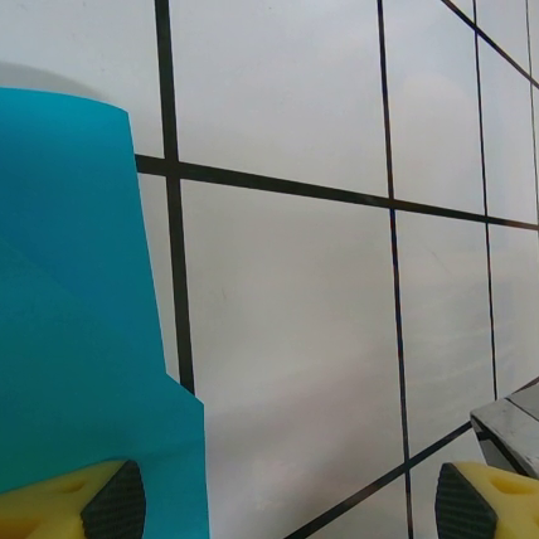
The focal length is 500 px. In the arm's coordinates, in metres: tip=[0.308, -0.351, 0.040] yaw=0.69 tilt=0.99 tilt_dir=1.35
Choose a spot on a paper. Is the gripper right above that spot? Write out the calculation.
Paper: pixel (9, 312)
Where the gripper would land: (197, 461)
Error right in the picture ≈ -0.041 m
Error up in the picture ≈ 0.032 m
Picture right, in the arm's axes = (cos(yaw), sin(yaw)) = (cos(0.69), sin(0.69)) = (0.771, 0.637)
Picture up, in the arm's axes = (-sin(yaw), cos(yaw)) = (-0.637, 0.771)
Move = error right · picture right + error up · picture up = -0.041 · (0.771, 0.637) + 0.032 · (-0.637, 0.771) = (-0.052, -0.001) m
Target = tip + move = (0.308, -0.351) + (-0.052, -0.001) = (0.256, -0.352) m
Distance to move = √((-0.052)² + (-0.001)²) = 0.052 m
Lined up (within 0.02 m)? 0.052 ≥ 0.02, so no
